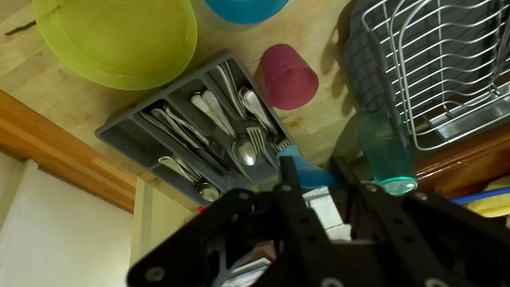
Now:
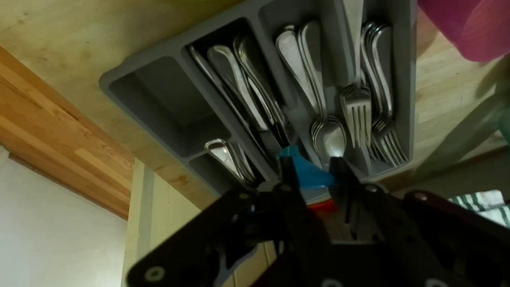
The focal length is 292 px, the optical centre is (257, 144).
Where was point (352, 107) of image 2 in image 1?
[250, 130]
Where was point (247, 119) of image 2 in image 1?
[184, 143]
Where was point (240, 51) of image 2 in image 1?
[168, 110]
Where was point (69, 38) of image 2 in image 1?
[78, 110]
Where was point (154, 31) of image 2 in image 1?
[122, 102]
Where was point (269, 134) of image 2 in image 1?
[201, 150]
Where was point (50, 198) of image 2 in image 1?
[74, 201]
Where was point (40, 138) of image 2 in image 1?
[62, 151]
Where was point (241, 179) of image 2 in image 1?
[189, 178]
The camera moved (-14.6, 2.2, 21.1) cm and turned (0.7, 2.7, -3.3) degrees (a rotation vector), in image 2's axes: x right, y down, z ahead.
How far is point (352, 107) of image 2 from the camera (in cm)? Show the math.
Match in image 1: (250, 130)
Lens distortion: small
Without the rotation = (250, 130) rotated by (-0.7, -2.7, 3.3) degrees = (237, 133)
Shift in x = 237 - 352 = -115 px
Pixels from centre = 237 - 257 = -20 px
Depth = (focal length × move right - pixels from centre × move ahead) / shift = (292 × (-14.6) - (-20) × 21.1) / (-115) = (-4263.2 - (-422)) / (-115) = -3841.2 / (-115) = 33.4 cm
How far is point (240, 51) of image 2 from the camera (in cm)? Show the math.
Match in image 1: (168, 110)
Lens distortion: small
Without the rotation = (168, 110) rotated by (-0.7, -2.7, 3.3) degrees = (155, 108)
Shift in x = 155 - 240 = -85 px
Pixels from centre = 155 - 257 = -102 px
Depth = (focal length × move right - pixels from centre × move ahead) / shift = (292 × (-14.6) - (-102) × 21.1) / (-85) = (-4263.2 - (-2152.2)) / (-85) = -2111 / (-85) = 24.8 cm
